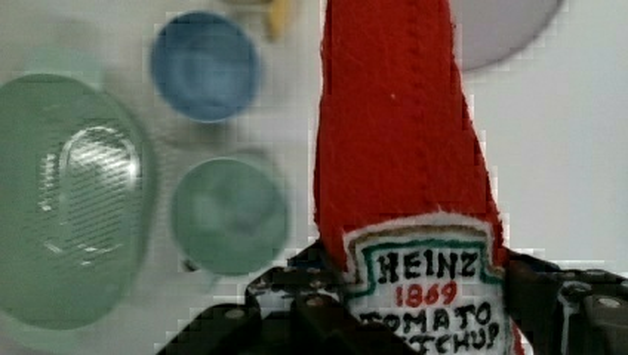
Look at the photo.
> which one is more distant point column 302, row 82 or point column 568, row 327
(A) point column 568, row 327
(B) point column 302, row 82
B
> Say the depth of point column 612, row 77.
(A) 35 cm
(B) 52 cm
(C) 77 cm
B
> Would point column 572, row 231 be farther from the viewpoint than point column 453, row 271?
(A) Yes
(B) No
A
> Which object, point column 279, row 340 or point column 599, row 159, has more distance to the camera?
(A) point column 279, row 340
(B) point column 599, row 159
B
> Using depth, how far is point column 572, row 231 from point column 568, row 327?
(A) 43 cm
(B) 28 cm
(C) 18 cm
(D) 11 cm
A
